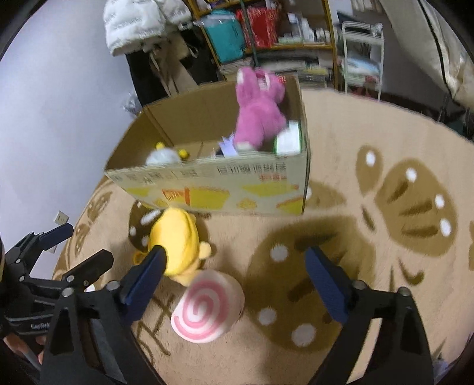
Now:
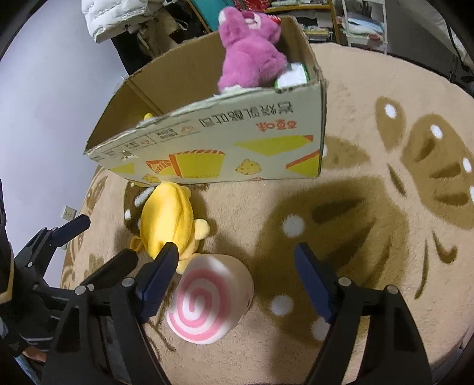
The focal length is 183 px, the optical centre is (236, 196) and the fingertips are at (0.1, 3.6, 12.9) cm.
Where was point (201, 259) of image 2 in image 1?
[207, 273]
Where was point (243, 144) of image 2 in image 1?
[245, 188]
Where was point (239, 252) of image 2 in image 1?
[234, 272]
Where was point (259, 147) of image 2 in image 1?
[258, 191]
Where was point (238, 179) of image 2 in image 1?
[237, 212]
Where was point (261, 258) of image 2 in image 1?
[252, 277]
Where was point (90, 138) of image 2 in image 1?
[111, 159]
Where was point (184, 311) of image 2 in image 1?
[188, 314]
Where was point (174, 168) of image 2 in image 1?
[185, 198]
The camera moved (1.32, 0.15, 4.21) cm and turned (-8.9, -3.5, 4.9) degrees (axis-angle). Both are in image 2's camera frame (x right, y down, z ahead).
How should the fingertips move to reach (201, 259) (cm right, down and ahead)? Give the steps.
Match in image 1: (207, 273)
Lens distortion: small
With the camera's turn undone = (207, 273) rotated by (8.9, 3.5, -4.9) degrees = (225, 243)
Disparity in x = 225 - 201 = 24 px
Pixels from centre = 225 - 236 = -11 px
Depth = (focal length × move right - pixels from centre × move ahead) / disparity = (183 × 1.32 - (-11) × 4.21) / 24 = (241.56 - (-46.31)) / 24 = 287.87 / 24 = 12.0 cm
Right of the camera ≈ -2.4 cm
Down from the camera ≈ 4.4 cm
From the fingertips = (right, down, depth) - fingertips = (-2.4, 4.4, 12.0) - (0.1, 3.6, 12.9) = (-2.5, 0.8, -0.9) cm
Between the fingers? maybe
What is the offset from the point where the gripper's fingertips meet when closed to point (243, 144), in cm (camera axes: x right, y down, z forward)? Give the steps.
Match in image 1: (245, 188)
Lens distortion: small
With the camera's turn undone = (245, 188) rotated by (8.9, 3.5, -4.9) degrees = (255, 158)
Disparity in y = 158 - 144 = 14 px
Pixels from centre = 158 - 196 = -38 px
Depth = (focal length × move down - pixels from centre × move ahead) / disparity = (183 × 0.15 - (-38) × 4.21) / 14 = (27.45 - (-159.98)) / 14 = 187.43 / 14 = 13.4 cm
Right of the camera = (x - centre x) × depth / focal length = (243 - 236) × 13.4 / 183 = 0.5 cm
Down from the camera = (y - centre y) × depth / focal length = (144 - 196) × 13.4 / 183 = -3.8 cm
From the fingertips = (right, down, depth) - fingertips = (0.5, -3.8, 13.4) - (0.1, 3.6, 12.9) = (0.4, -7.4, 0.5) cm
Between the fingers? no
